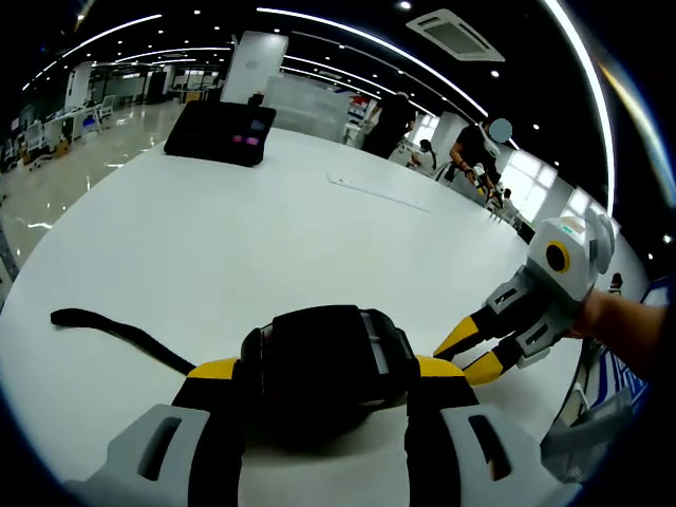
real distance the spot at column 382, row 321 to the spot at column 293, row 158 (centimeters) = 55.7
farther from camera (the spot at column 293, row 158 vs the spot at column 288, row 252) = spot at column 293, row 158
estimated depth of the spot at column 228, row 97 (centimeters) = 373.9
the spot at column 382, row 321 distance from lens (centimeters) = 9.8
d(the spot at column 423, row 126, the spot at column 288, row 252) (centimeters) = 730.3
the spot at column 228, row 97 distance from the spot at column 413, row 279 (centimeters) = 558.4
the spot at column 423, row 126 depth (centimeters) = 564.0
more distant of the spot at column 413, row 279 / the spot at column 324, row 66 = spot at column 324, row 66
